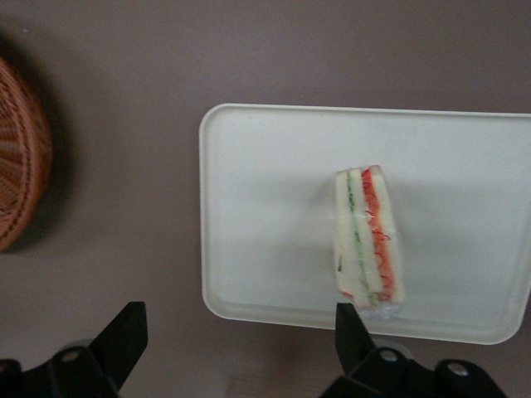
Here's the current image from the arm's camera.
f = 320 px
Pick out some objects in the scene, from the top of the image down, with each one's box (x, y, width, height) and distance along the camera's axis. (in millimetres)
- brown wicker basket: [0, 59, 52, 191], 331 mm
- white plastic tray: [200, 104, 331, 240], 345 mm
- wrapped sandwich: [334, 166, 71, 152], 304 mm

